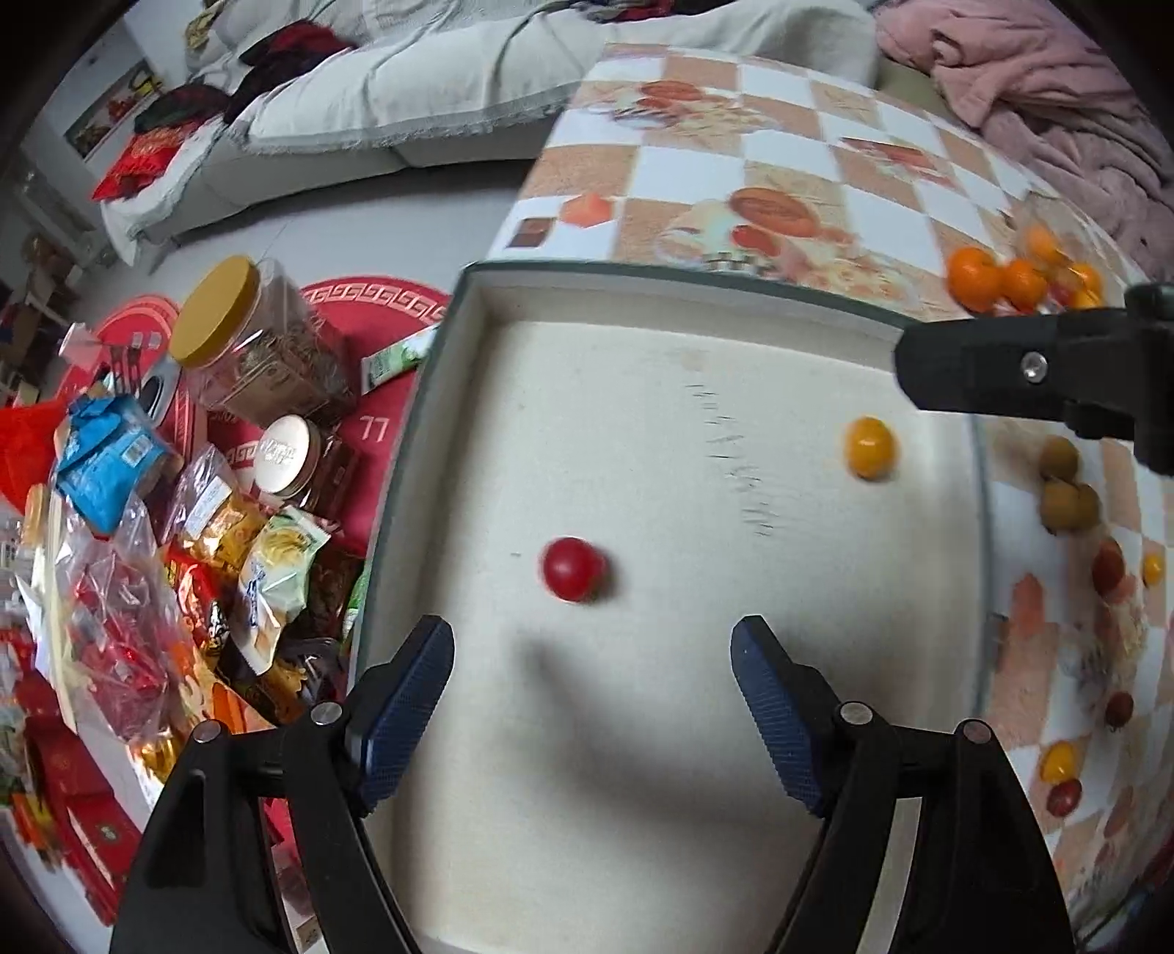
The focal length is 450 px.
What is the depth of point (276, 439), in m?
0.33
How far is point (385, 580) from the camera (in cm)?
13.3
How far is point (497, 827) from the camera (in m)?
0.13
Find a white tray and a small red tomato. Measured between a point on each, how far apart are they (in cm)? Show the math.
White tray: pixel (593, 796), depth ≈ 13.5 cm
Small red tomato: pixel (572, 564), depth ≈ 14.0 cm
Offset across the image ≈ 8.4 cm
Depth offset = 14.0 - 13.5 = 0.5 cm
Total distance = √(offset across the image² + depth offset²) = √(8.4² + 0.5²) = 8.4 cm
